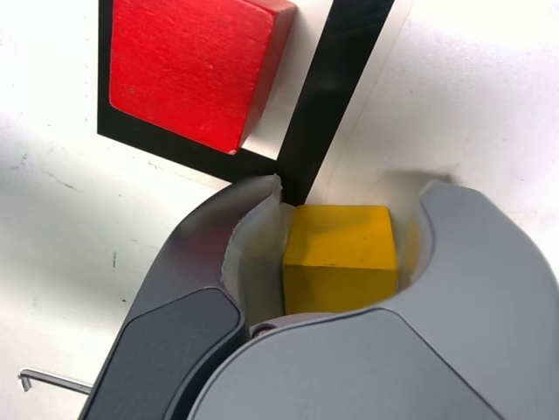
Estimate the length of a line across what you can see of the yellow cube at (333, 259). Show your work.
True span ≈ 3.9 cm
Edge pixels: (283, 259), (396, 259)
Apparent span = 396 − 283 = 113 px
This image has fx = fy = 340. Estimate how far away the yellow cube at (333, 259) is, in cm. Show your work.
Depth = focal length × true span ÷ apparent span = 340 × 3.9 ÷ 113 = 11.7 cm
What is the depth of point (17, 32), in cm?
13.2
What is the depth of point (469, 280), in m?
0.067
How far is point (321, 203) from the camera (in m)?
0.150
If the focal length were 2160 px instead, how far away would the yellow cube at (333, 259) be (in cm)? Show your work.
Depth = focal length × true span ÷ apparent span = 2160 × 3.9 ÷ 113 = 74.5 cm
